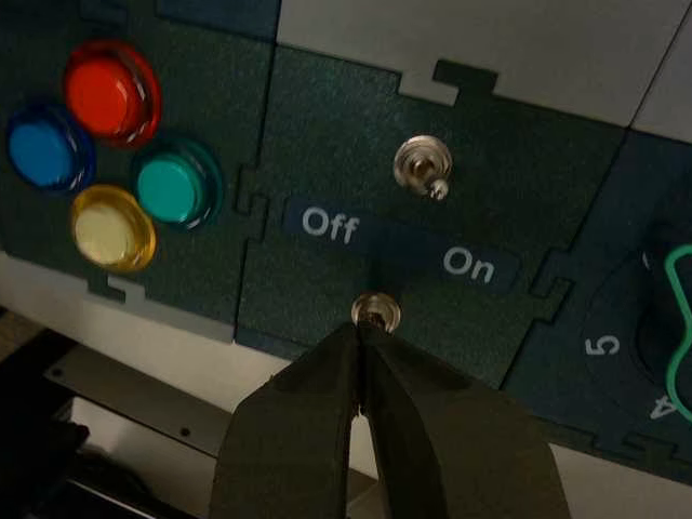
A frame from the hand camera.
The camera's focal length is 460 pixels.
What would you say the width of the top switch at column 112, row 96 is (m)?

0.029 m

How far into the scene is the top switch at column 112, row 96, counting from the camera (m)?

0.140 m

